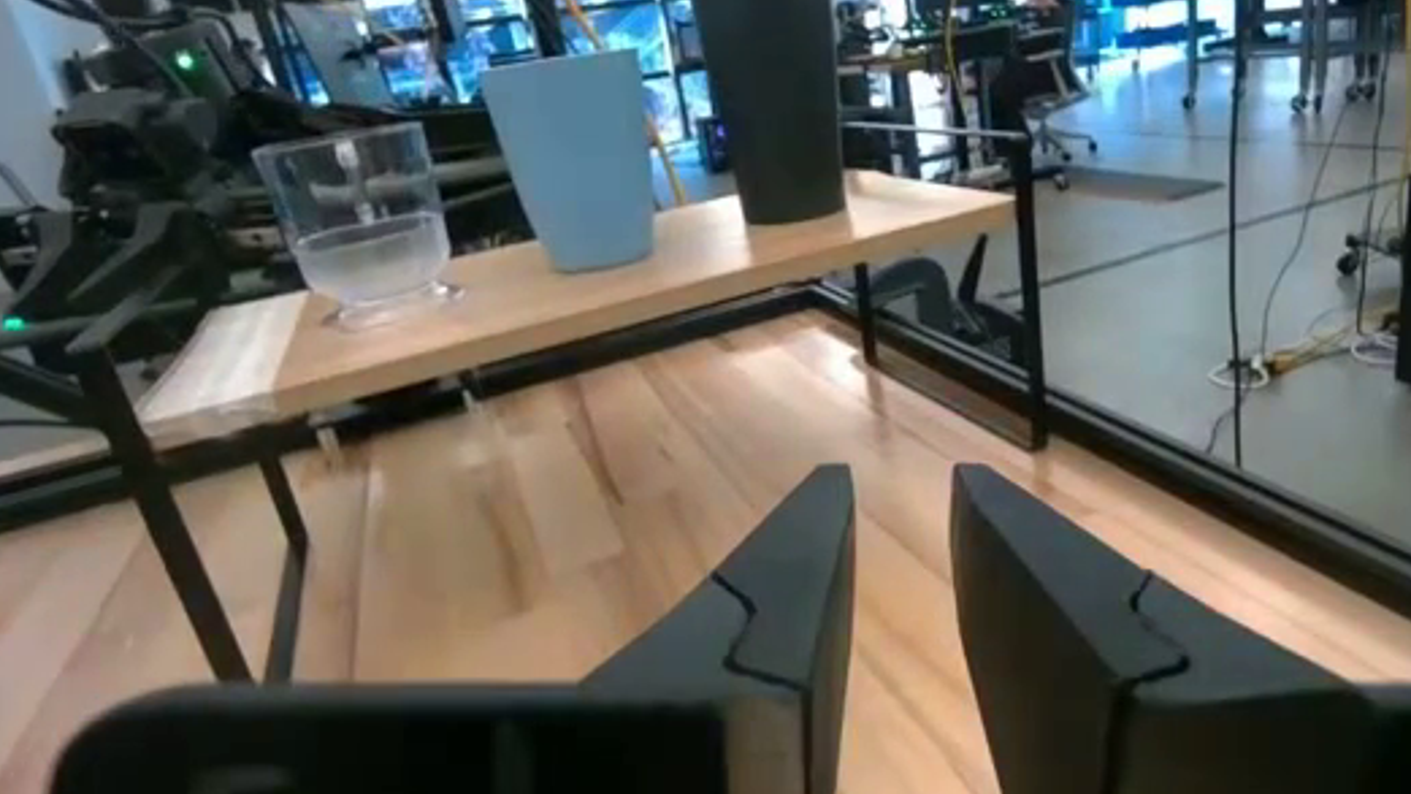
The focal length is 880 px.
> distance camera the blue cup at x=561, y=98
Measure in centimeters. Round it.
41 cm
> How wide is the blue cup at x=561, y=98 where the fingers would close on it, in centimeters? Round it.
7 cm
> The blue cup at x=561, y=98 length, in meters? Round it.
0.10 m
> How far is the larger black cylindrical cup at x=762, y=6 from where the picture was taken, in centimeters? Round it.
45 cm
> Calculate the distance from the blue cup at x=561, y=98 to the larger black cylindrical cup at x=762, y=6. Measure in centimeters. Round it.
11 cm
